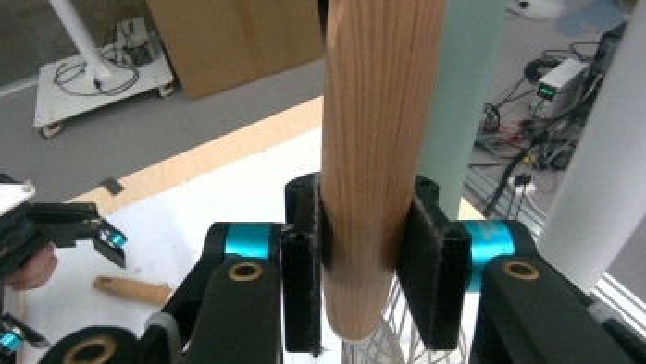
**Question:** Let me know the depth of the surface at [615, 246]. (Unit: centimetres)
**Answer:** about 10.4cm

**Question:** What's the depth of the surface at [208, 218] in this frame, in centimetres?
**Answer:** about 56.8cm

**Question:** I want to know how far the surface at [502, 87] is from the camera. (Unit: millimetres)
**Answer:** about 1789mm

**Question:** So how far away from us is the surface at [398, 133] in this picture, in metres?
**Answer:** about 0.078m

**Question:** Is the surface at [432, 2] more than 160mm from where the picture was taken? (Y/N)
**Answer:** N

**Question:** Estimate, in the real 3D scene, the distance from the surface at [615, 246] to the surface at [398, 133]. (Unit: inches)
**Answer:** about 2.8in

